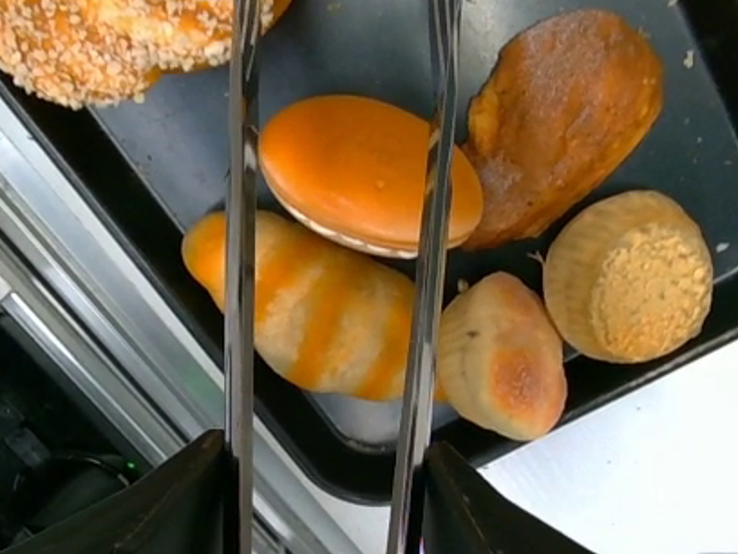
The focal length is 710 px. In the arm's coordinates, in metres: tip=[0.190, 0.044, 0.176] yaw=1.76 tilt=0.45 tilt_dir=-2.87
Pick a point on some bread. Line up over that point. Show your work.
Bread: at (567, 102)
Spot straight below the gripper: (356, 254)
Gap right in the picture ≈ 0.074 m
Gap up in the picture ≈ 0.059 m
Picture right, in the arm's axes = (cos(yaw), sin(yaw)) = (cos(1.76), sin(1.76)) = (-0.188, 0.982)
Picture up, in the arm's axes = (-sin(yaw), cos(yaw)) = (-0.982, -0.188)
Move = gap right · picture right + gap up · picture up = 0.074 · (-0.188, 0.982) + 0.059 · (-0.982, -0.188) = (-0.072, 0.062) m
New position = tip + move = (0.190, 0.044) + (-0.072, 0.062) = (0.118, 0.106) m
Length of the move = √((-0.072)² + 0.062²) = 0.095 m
Lined up before the move (within 0.02 m)? 0.095 ≥ 0.02, so no
